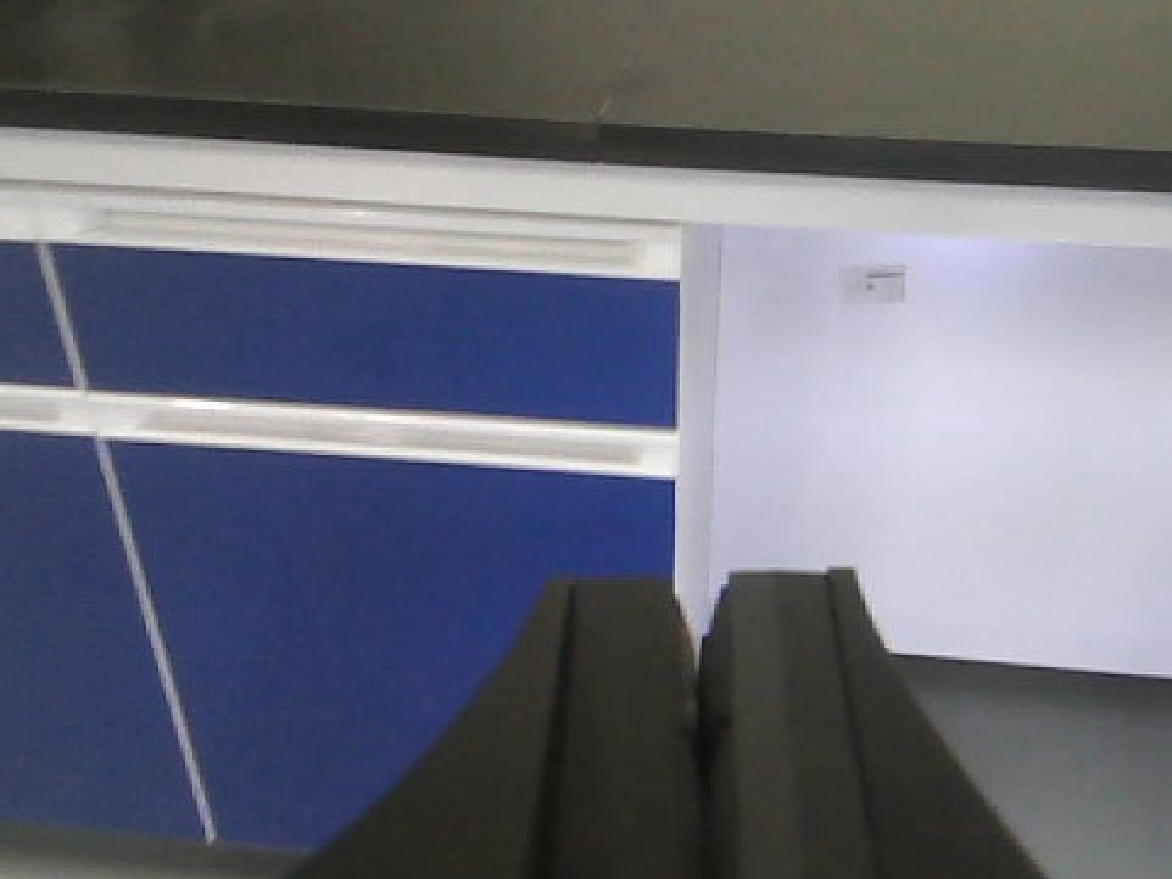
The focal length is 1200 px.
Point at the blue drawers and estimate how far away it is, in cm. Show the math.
Location: (359, 329)
Edges: (72, 318), (673, 354)
Size in pixels = √((673 − 72)² + (354 − 318)²) = 602 px
Physical size ≈ 38.2 cm
Distance from the camera = focal length × physical size ÷ size in pixels = 1200 × 38.2 ÷ 602 = 76.1 cm
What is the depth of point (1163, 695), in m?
1.24
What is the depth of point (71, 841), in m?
1.11
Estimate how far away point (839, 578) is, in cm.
11.2
